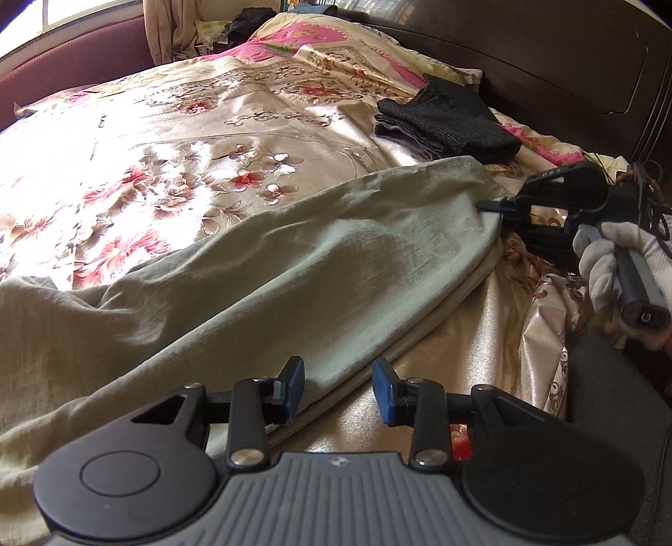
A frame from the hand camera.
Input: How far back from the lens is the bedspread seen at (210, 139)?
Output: approx. 39.1 cm
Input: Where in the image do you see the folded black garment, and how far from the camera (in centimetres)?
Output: (445, 122), 44.2 cm
